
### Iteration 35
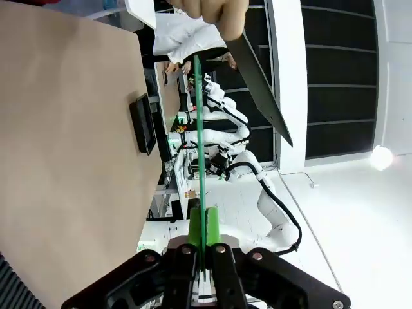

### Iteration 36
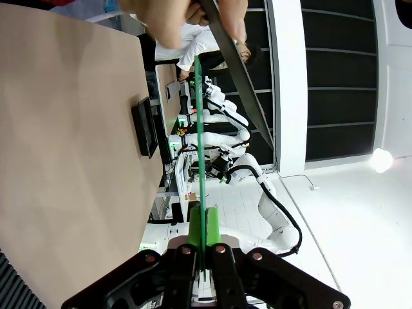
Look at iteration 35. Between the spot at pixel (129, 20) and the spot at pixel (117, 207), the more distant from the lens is the spot at pixel (129, 20).
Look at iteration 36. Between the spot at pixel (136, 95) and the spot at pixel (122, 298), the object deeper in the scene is the spot at pixel (136, 95).
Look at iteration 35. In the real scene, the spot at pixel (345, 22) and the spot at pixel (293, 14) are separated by 53.9 in, point to point.
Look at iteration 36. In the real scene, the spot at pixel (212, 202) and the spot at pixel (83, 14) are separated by 158.6 in, point to point.
